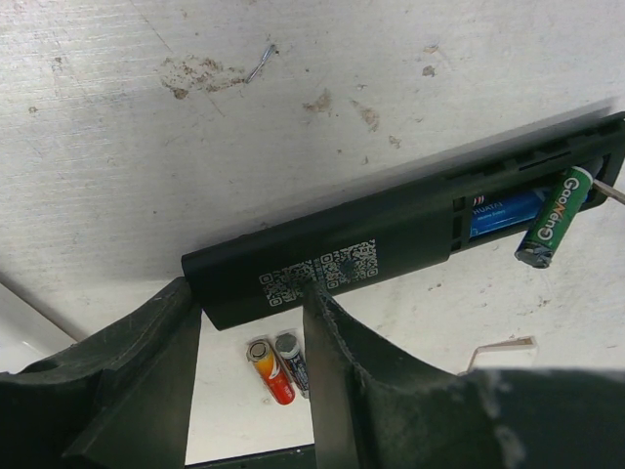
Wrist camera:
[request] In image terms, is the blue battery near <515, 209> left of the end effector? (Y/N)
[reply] N
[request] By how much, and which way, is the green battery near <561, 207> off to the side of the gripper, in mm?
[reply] 99 mm to the right to line up with the green battery near <561, 207>.
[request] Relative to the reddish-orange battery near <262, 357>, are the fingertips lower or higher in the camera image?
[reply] In the camera image, the fingertips appear higher than the reddish-orange battery near <262, 357>.
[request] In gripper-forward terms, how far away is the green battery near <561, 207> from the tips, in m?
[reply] The green battery near <561, 207>: 0.012 m.
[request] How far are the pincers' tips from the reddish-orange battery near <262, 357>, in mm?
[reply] Distance is 46 mm.
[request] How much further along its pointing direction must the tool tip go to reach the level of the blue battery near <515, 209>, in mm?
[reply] Still 17 mm.
